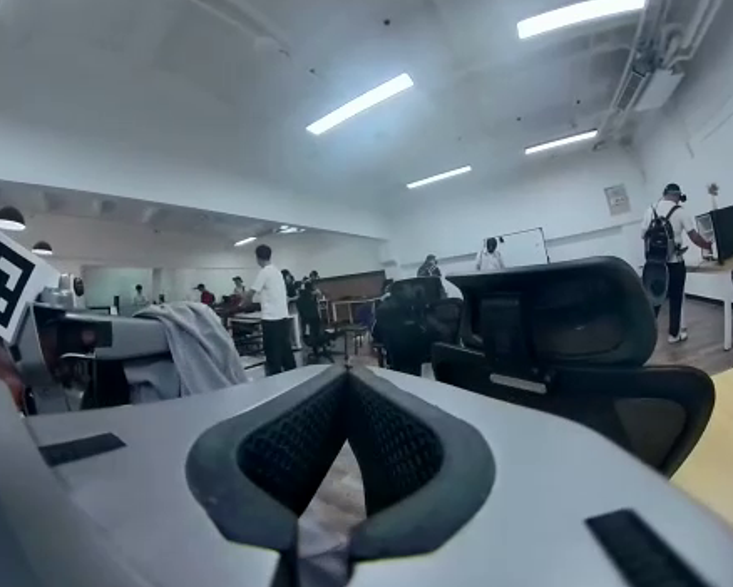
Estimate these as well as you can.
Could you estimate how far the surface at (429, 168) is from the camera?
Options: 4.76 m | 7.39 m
4.76 m
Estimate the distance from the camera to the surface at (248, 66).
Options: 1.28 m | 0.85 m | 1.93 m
1.93 m
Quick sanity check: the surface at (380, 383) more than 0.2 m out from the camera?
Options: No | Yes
No
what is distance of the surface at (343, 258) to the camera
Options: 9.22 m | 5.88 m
5.88 m
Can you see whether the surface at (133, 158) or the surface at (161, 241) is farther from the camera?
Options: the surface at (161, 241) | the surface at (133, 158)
the surface at (161, 241)
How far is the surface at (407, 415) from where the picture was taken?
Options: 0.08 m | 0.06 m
0.08 m
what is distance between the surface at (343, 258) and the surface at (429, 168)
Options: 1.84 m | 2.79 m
2.79 m
